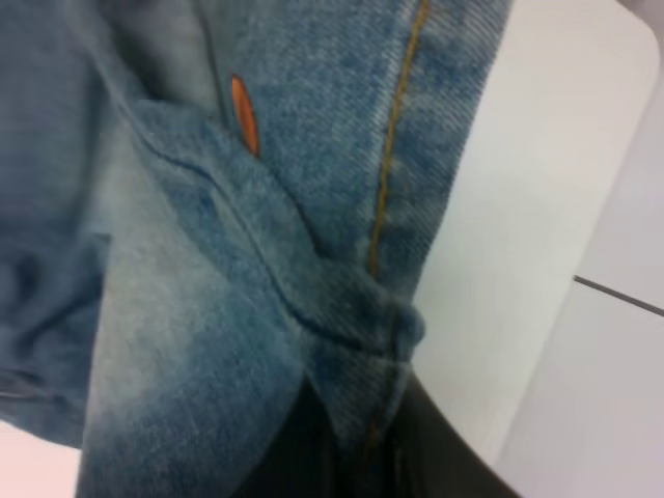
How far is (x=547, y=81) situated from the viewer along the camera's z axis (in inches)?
14.64

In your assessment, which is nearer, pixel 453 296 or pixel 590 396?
pixel 453 296

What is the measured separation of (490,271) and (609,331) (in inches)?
5.04

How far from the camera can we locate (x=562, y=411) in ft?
1.519

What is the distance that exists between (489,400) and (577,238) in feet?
0.404

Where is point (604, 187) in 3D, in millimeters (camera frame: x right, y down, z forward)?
(176, -41, 417)

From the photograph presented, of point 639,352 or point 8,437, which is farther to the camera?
point 639,352

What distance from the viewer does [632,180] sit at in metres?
0.424

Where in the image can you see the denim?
(260, 208)

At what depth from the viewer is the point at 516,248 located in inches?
15.71

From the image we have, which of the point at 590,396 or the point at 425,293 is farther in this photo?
the point at 590,396

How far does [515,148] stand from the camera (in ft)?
1.234

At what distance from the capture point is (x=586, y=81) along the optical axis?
38.5cm

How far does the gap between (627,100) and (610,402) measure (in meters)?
0.226

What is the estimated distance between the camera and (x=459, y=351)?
403 mm

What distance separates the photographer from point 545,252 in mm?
411

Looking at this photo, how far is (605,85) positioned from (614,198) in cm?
7.6

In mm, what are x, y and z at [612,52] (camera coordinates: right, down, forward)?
(168, -120, 387)
